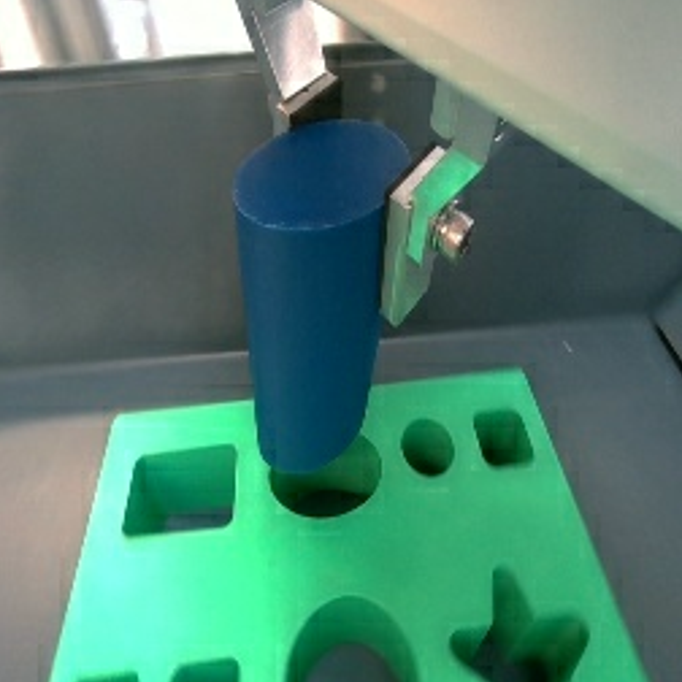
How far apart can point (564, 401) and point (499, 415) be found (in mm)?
91

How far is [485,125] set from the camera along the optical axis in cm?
9.7

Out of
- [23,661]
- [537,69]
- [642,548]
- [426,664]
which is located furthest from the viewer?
[642,548]

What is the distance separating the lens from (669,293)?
0.324m

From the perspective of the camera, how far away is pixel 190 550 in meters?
0.190

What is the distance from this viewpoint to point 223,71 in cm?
23.9

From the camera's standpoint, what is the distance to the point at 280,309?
0.127 meters

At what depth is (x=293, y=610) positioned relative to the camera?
177mm

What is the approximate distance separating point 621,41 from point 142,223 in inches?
10.70

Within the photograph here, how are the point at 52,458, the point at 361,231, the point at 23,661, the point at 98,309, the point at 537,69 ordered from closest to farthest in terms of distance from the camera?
the point at 537,69 → the point at 361,231 → the point at 23,661 → the point at 52,458 → the point at 98,309

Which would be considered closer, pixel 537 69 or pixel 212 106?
pixel 537 69

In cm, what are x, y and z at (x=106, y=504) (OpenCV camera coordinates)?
(-11.4, 6.0, 20.2)

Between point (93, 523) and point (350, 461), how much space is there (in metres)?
0.129

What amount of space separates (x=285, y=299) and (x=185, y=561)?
11.8cm

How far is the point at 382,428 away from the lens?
22.4 centimetres

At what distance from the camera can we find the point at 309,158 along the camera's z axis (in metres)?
0.131

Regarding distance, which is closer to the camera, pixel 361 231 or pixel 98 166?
pixel 361 231

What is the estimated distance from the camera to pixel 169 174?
0.259 meters

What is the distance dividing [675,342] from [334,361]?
0.987ft

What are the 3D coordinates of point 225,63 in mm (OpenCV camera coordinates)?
(-66, -120, 240)

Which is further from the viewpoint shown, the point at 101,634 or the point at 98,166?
the point at 98,166

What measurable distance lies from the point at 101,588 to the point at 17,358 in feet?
0.661

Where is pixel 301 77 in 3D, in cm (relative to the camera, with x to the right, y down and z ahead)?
(-1.3, -6.6, 13.9)
